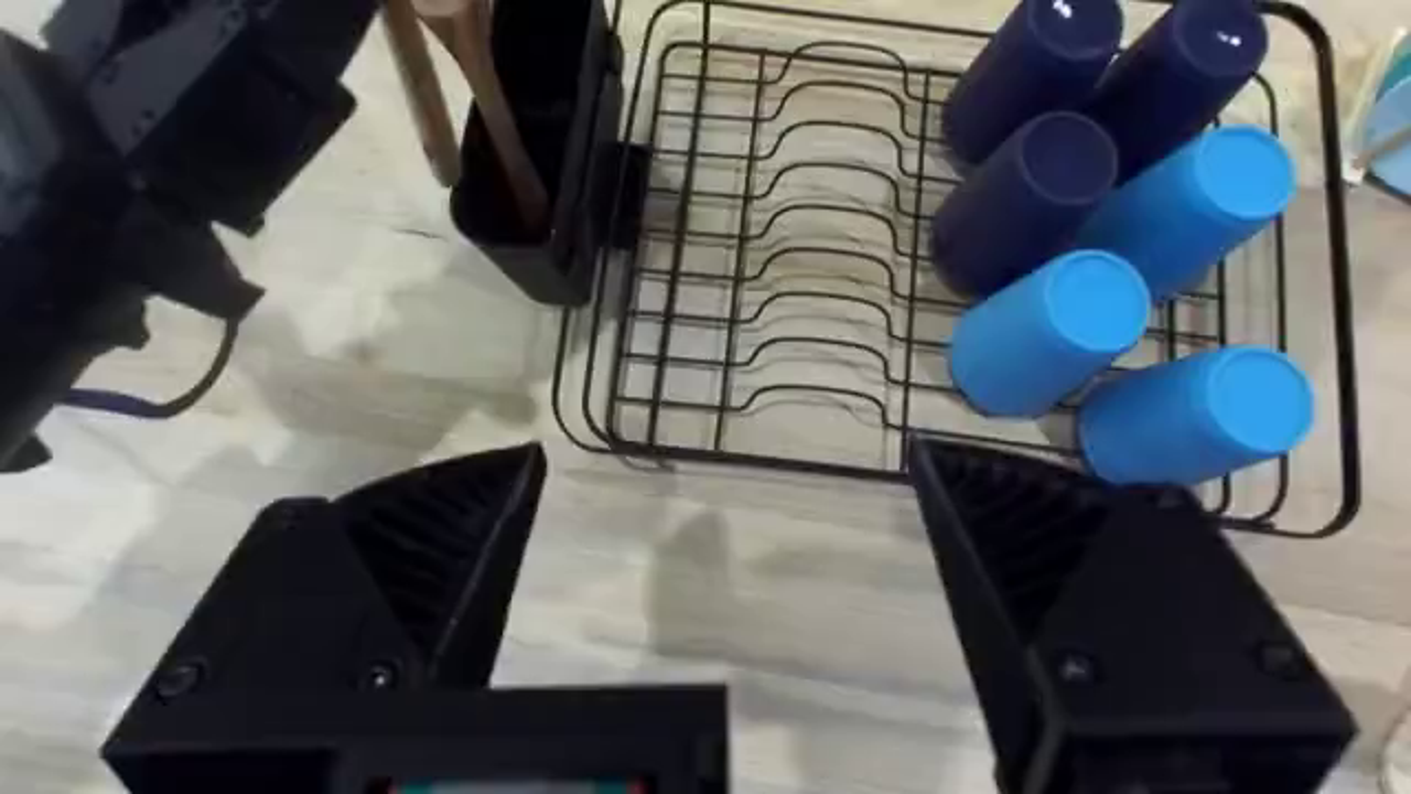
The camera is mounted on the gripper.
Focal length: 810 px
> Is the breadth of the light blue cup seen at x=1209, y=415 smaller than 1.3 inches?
no
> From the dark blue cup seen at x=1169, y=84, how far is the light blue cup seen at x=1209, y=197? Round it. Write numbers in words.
three inches
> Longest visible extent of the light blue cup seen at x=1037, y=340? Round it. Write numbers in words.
five inches
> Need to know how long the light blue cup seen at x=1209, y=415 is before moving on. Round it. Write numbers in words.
five inches
